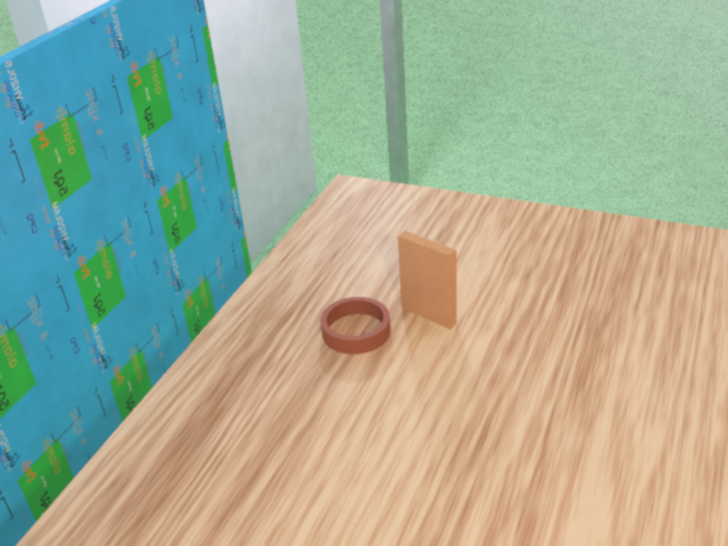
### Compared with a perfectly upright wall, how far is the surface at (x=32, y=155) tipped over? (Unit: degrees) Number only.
0

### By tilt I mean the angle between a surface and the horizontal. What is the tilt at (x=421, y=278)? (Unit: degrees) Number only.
90

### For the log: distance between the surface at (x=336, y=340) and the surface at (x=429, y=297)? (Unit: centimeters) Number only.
14

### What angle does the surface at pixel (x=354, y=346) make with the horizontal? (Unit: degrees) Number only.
89

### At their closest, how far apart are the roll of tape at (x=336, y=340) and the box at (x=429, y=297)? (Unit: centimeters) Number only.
3

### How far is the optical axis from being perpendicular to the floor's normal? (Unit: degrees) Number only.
35

